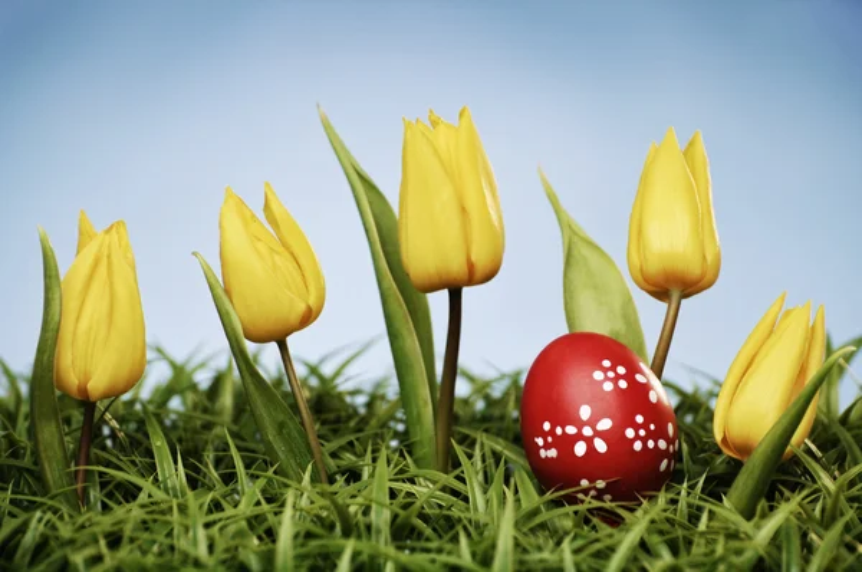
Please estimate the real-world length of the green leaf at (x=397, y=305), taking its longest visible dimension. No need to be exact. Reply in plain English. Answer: Based on the photo, the length of the green leaf at (x=397, y=305) is estimated at 12 cm.
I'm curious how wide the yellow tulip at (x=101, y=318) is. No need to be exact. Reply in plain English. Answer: To fit around the yellow tulip at (x=101, y=318), the fingers should spread 2 cm.
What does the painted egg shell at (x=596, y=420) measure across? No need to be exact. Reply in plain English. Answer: The painted egg shell at (x=596, y=420) is approximately 4 cm in width.
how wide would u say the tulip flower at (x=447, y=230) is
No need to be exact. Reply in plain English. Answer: The real-world width of the tulip flower at (x=447, y=230) is close to 3 cm.
